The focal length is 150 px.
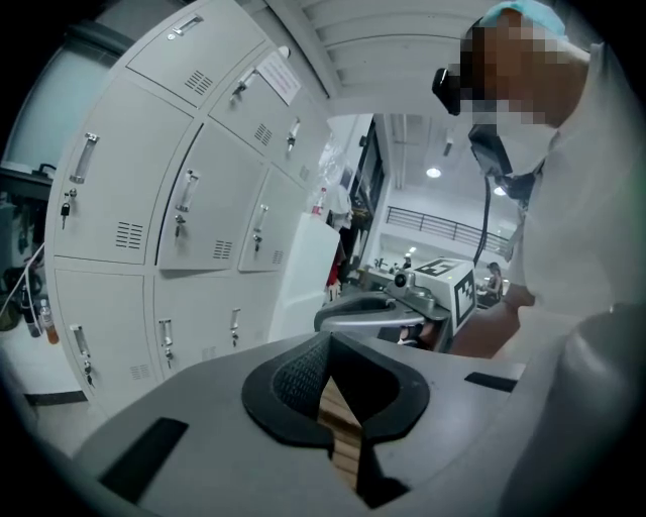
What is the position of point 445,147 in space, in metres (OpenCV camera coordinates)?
(3.342, -3.106, 3.063)

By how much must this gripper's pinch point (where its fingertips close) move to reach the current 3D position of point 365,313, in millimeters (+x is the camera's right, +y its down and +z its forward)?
(32, 2, 36)

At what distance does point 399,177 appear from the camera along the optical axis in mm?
5151

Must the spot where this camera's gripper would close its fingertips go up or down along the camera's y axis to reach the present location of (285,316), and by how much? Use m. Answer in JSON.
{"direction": "down", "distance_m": 0.290}

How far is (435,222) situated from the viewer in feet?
16.361

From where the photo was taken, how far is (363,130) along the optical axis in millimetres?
2116

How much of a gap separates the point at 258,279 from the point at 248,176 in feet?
1.443

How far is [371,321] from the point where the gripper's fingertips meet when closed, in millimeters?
39

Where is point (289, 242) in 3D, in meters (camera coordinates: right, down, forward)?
(-0.197, -0.083, 0.793)

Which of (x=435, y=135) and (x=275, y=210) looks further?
(x=435, y=135)

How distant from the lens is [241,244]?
1.785 feet

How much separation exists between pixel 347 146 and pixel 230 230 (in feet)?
6.976

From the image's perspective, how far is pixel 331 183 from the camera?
1.090 meters

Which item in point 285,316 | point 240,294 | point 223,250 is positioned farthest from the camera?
point 285,316

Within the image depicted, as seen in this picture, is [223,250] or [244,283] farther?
[244,283]

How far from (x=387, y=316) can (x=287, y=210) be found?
68.8 cm

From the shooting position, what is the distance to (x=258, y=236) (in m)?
0.607

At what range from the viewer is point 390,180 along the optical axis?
5.218 m

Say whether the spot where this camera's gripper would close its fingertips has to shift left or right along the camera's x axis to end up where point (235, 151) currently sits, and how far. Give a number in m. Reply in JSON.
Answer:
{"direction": "left", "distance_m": 0.308}

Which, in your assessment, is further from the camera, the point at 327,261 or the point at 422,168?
the point at 422,168

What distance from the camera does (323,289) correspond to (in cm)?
125.1

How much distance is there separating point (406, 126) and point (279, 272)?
4932 millimetres

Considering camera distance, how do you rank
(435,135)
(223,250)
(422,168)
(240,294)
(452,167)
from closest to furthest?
1. (223,250)
2. (240,294)
3. (435,135)
4. (452,167)
5. (422,168)

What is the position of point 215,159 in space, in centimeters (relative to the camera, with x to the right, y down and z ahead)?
(-33.8, -30.4, 35.6)

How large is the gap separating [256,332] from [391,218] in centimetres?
619.2

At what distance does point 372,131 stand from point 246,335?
4844mm

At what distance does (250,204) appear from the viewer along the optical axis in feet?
1.724
